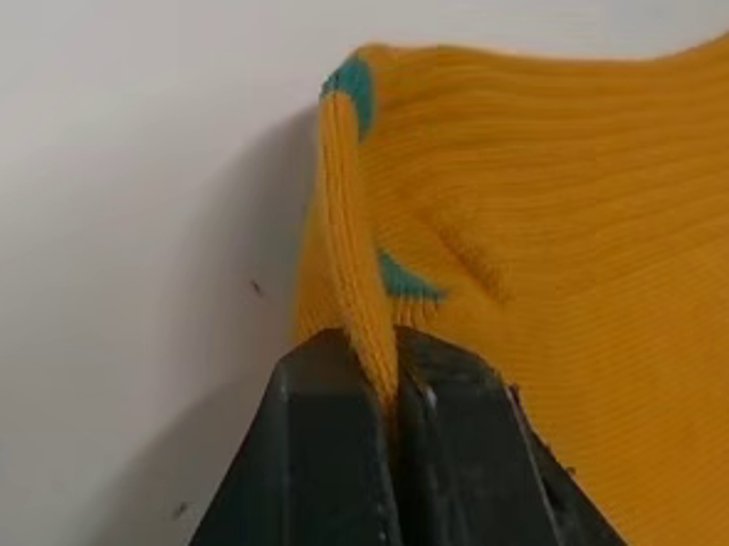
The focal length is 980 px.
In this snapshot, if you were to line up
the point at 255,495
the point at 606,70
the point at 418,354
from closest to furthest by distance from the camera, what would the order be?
the point at 255,495 < the point at 418,354 < the point at 606,70

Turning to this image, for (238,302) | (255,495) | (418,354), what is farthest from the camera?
(238,302)

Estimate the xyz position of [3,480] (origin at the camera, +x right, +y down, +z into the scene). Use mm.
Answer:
(-35, 20, 92)

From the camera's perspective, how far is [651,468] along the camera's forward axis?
124mm

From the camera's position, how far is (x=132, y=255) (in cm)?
11.0

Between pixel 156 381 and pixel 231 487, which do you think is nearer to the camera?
pixel 231 487

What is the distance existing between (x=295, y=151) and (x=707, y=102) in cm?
7.4

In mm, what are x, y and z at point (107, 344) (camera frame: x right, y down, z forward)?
(-28, 8, 103)

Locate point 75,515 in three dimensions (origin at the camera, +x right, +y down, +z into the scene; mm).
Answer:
(-28, 23, 93)

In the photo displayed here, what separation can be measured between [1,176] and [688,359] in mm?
91

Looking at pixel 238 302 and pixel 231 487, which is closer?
pixel 231 487

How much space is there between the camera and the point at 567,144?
141 millimetres

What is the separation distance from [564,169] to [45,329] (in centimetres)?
7.5

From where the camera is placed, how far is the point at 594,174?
141 millimetres

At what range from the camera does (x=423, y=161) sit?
12.8 cm

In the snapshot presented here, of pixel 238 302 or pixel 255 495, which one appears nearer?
pixel 255 495

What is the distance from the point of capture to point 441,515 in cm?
6.8

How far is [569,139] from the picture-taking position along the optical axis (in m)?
0.142

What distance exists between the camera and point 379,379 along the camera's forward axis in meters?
0.088

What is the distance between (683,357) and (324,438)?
75 mm

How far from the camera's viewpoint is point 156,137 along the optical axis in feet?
0.390

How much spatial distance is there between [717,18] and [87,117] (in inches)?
5.07
